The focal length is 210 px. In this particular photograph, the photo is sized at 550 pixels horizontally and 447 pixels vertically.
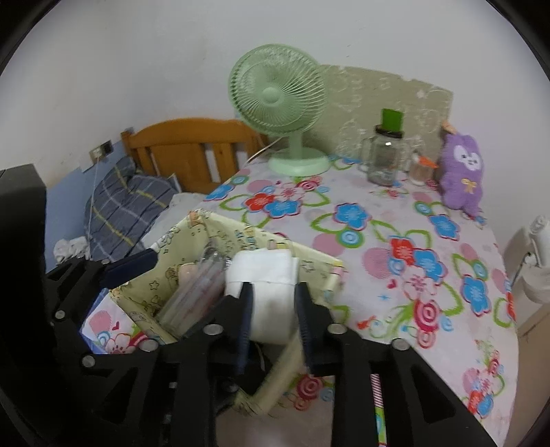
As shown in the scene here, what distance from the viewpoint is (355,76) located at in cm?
42.1

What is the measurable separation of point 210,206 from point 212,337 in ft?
1.327

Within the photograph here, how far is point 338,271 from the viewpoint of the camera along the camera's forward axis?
180 mm

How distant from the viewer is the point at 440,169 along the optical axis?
1.394ft

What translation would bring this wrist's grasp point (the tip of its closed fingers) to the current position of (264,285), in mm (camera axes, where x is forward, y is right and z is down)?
(59, -9, 9)

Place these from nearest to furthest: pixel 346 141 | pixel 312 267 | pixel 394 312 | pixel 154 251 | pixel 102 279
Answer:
pixel 102 279 → pixel 154 251 → pixel 312 267 → pixel 394 312 → pixel 346 141

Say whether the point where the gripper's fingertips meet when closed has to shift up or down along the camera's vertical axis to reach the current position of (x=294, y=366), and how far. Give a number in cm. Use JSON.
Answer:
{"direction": "down", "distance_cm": 5.9}

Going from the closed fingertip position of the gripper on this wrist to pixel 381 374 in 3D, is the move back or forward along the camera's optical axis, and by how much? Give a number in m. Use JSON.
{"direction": "back", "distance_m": 0.068}

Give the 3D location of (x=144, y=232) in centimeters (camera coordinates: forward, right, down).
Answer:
(74.5, -52.1, -1.1)

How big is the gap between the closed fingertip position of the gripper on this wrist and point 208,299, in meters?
0.121

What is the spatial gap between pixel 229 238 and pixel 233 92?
352 mm

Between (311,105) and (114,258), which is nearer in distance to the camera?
(311,105)

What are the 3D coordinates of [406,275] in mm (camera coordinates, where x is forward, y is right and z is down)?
(273, 203, 61)

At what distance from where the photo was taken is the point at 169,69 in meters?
0.590

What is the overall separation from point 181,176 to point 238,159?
353mm

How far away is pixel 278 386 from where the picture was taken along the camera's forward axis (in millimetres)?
118

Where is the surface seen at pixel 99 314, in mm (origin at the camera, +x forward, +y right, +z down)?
(249, -294, 134)

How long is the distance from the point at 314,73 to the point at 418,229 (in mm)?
360

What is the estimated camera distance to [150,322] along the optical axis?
0.168 metres

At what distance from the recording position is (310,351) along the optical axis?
71 mm

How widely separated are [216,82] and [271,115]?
0.396 m

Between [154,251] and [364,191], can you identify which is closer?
[154,251]

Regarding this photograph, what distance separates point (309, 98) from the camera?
1.145 feet

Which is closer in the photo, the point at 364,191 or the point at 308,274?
the point at 308,274

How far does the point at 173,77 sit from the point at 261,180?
25.25 inches

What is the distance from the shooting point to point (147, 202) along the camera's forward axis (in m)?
0.797

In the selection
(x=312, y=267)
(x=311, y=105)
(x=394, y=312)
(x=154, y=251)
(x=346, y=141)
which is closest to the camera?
(x=154, y=251)
